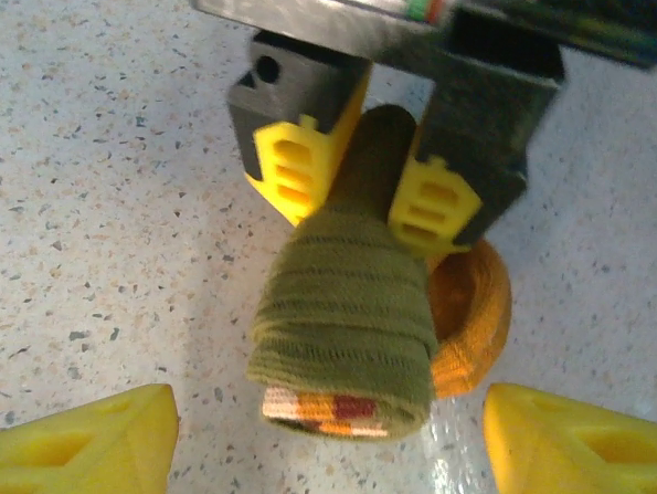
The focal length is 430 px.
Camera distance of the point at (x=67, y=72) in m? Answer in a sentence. The camera is separated from the point at (x=67, y=72) by 0.171 metres.
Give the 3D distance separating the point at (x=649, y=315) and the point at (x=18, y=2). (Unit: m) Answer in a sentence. The real-world distance between the point at (x=649, y=315) and the point at (x=18, y=2) is approximately 0.316 metres.
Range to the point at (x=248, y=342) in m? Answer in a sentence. Looking through the camera, the point at (x=248, y=342) is about 0.148 metres away.
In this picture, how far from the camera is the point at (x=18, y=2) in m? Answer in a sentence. Along the camera's viewing axis, the point at (x=18, y=2) is 0.178 metres out.
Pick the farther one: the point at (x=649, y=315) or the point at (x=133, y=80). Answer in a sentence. In this photo, of the point at (x=649, y=315) and the point at (x=133, y=80), the more distant one is the point at (x=649, y=315).
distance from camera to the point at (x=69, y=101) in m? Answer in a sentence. Measured from the camera, the point at (x=69, y=101) is 0.166 metres away.
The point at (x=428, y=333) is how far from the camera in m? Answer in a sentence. The point at (x=428, y=333) lies at roughly 0.120 metres from the camera.
